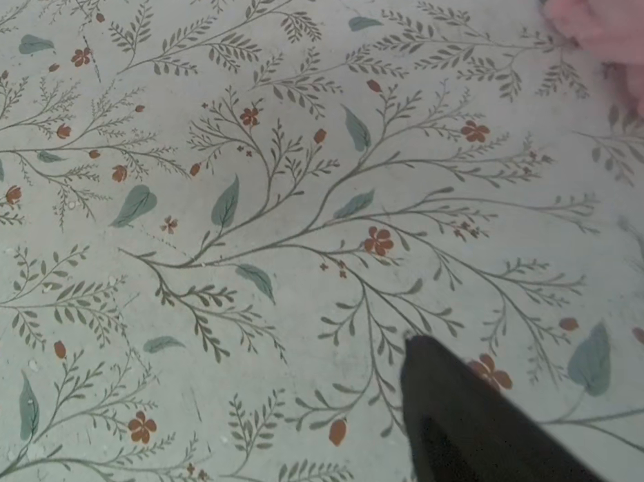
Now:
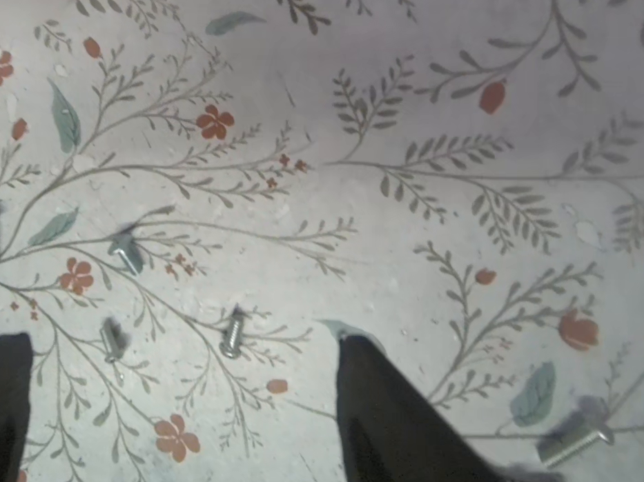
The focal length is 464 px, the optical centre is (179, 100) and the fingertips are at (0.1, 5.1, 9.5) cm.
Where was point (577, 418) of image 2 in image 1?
out of view
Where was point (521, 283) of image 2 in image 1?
out of view
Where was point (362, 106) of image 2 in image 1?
[248, 427]
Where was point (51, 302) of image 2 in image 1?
out of view
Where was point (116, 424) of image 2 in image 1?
out of view
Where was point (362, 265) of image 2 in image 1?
out of view
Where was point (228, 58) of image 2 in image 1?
[157, 372]
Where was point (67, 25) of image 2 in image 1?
[44, 328]
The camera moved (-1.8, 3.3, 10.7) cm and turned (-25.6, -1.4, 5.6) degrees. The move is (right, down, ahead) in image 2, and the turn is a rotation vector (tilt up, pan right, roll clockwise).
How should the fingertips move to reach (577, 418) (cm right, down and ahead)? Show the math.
In image 1: out of view, so can't triangulate
Depth ≈ 16.0 cm
Right of the camera ≈ 13.8 cm
Down from the camera ≈ 10.3 cm
Offset = (right, down, depth) - fingertips = (13.8, 10.3, 16.0) - (0.1, 5.1, 9.5) = (13.7, 5.2, 6.5) cm
Would closing now pinch that exact spot? no
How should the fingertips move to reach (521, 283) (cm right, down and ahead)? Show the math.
In image 1: out of view, so can't triangulate
Depth ≈ 16.5 cm
Right of the camera ≈ 12.2 cm
Down from the camera ≈ 6.1 cm
Offset = (right, down, depth) - fingertips = (12.2, 6.1, 16.5) - (0.1, 5.1, 9.5) = (12.1, 1.0, 7.0) cm
Would closing now pinch that exact spot? no
